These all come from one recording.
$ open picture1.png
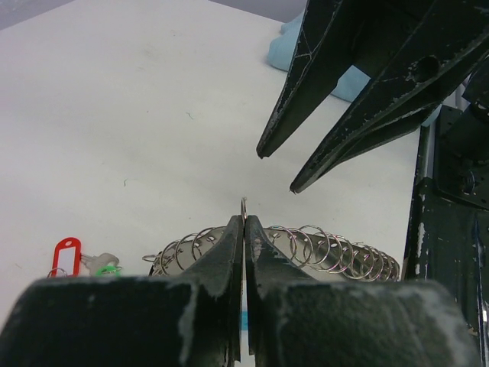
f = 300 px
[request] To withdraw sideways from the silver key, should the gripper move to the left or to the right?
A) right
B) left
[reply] A)
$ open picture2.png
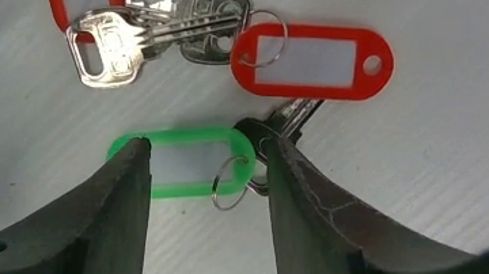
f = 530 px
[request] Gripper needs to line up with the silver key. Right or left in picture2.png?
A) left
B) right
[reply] A)
